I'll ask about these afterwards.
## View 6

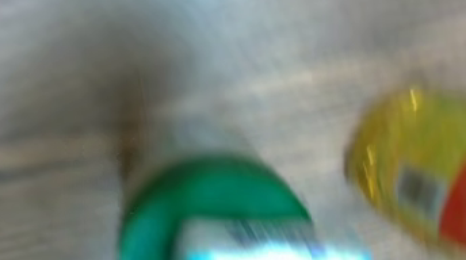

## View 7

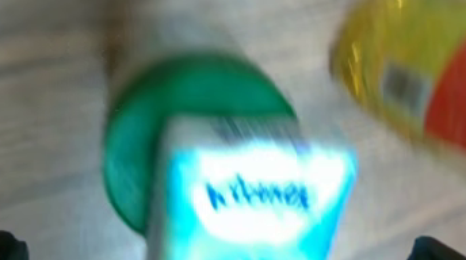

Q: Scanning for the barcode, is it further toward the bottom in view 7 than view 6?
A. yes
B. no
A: B
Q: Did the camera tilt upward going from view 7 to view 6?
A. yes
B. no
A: A
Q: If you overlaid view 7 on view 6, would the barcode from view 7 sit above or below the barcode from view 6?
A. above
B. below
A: A
